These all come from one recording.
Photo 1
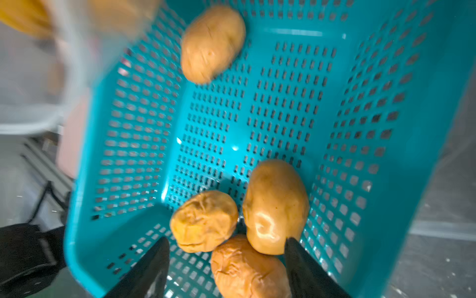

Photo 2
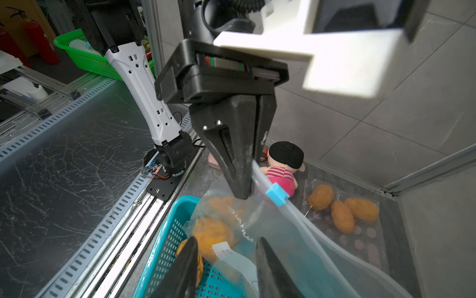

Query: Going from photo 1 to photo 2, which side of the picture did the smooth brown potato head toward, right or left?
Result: right
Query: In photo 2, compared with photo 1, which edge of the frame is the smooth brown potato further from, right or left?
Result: left
